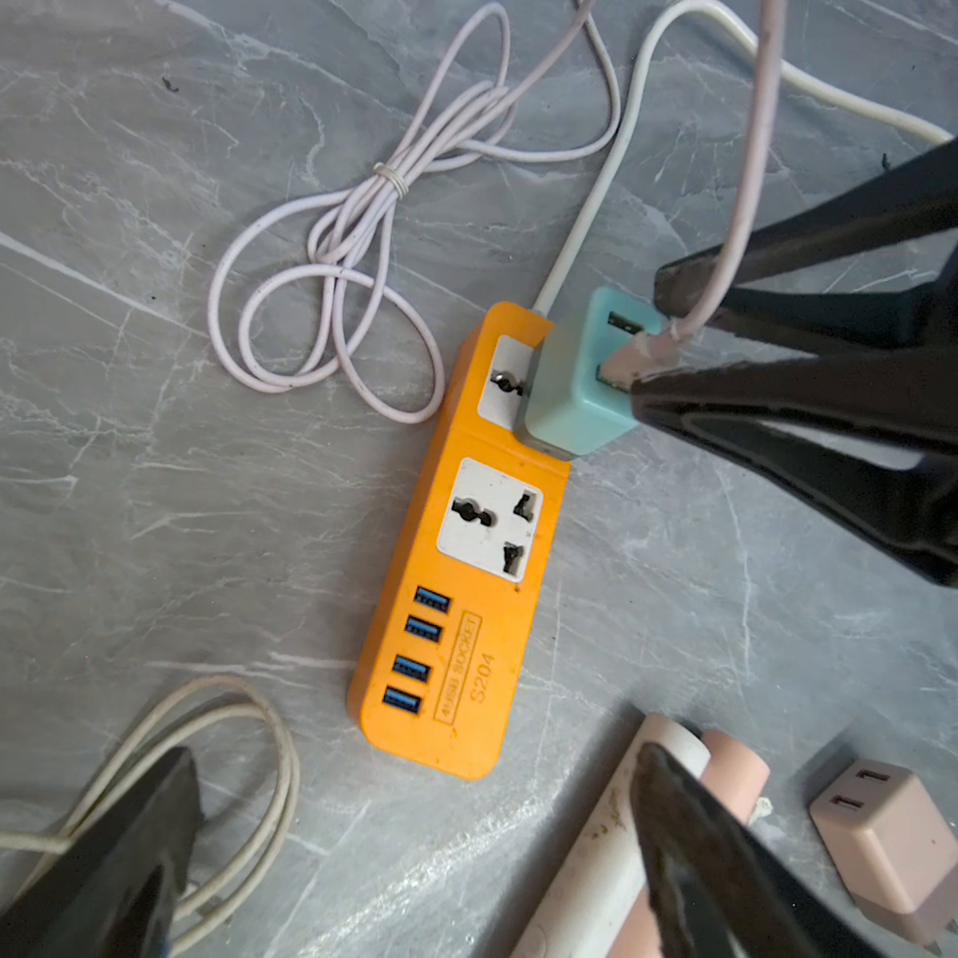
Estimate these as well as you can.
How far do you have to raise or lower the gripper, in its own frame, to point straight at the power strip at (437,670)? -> 2 inches down
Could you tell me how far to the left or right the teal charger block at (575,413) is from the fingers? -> 2 inches to the right
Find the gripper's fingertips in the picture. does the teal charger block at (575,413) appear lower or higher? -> higher
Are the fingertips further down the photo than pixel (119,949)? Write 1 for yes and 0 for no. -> 0
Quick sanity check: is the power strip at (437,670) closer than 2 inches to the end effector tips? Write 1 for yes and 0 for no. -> 0
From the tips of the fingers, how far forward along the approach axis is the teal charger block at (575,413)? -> approx. 4 inches
